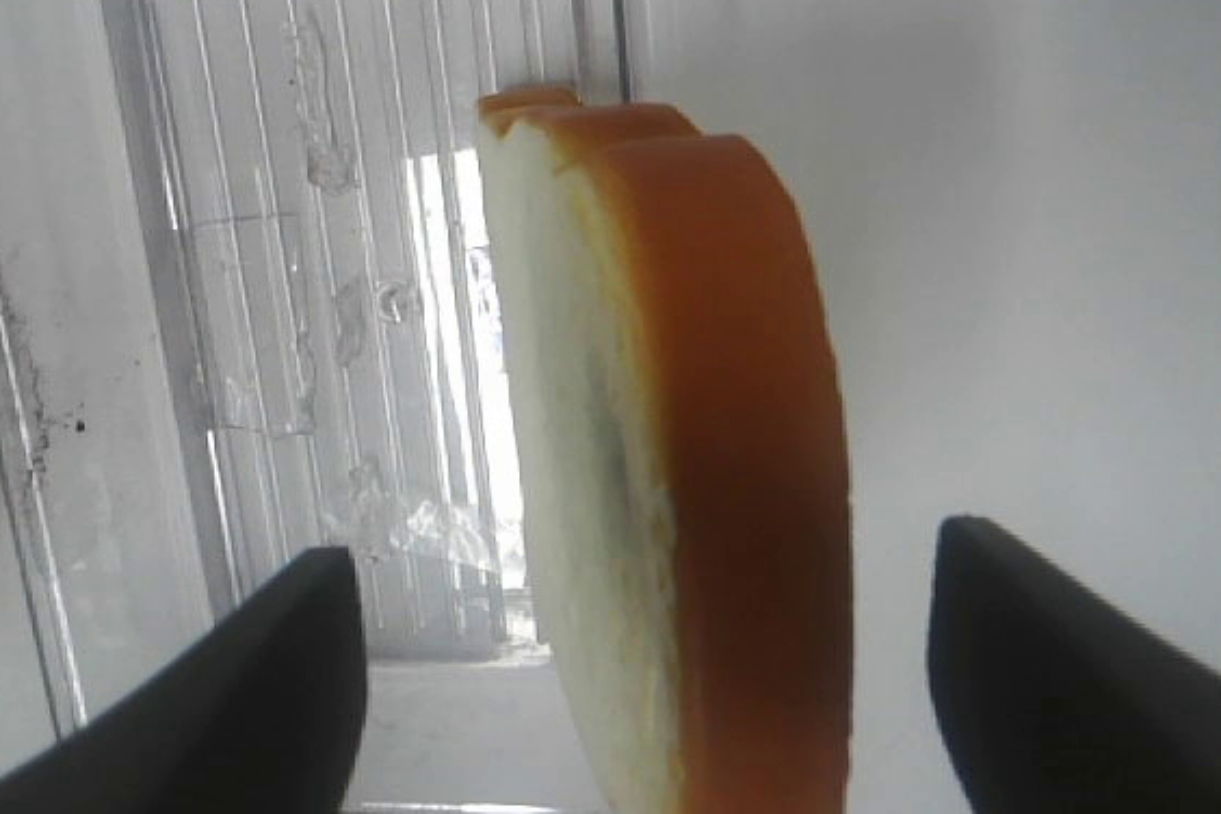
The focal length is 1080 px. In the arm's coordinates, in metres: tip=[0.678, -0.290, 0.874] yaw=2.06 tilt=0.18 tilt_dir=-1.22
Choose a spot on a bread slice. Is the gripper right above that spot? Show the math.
Bread slice: at (670, 496)
Spot straight below the gripper: (628, 605)
Gap right in the image ≈ 0.005 m
Gap up in the image ≈ 0.016 m
Image right, in the arm's axes = (cos(yaw), sin(yaw)) = (cos(2.06), sin(2.06)) = (-0.470, 0.883)
Image up, in the arm's axes = (-sin(yaw), cos(yaw)) = (-0.883, -0.470)
Move = gap right × image right + gap up × image up = 0.005 × (-0.470, 0.883) + 0.016 × (-0.883, -0.470) = (-0.016, -0.003) m
New position = tip + move = (0.678, -0.290) + (-0.016, -0.003) = (0.662, -0.293) m
Length of the move = √((-0.016)² + (-0.003)²) = 0.016 m
Lined up (within 0.02 m)? 0.016 < 0.02, so yes
